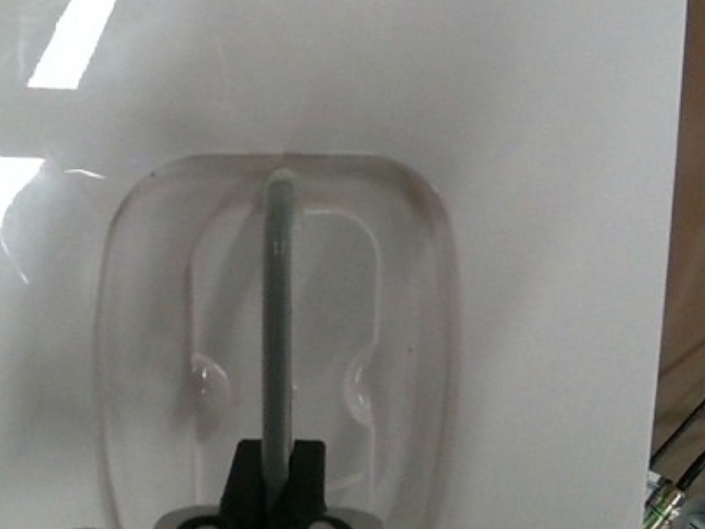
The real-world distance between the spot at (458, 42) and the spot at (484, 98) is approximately 0.017 metres.
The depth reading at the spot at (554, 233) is 0.195 metres.
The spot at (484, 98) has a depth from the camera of 0.185 metres.
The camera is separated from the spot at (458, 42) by 0.179 metres.
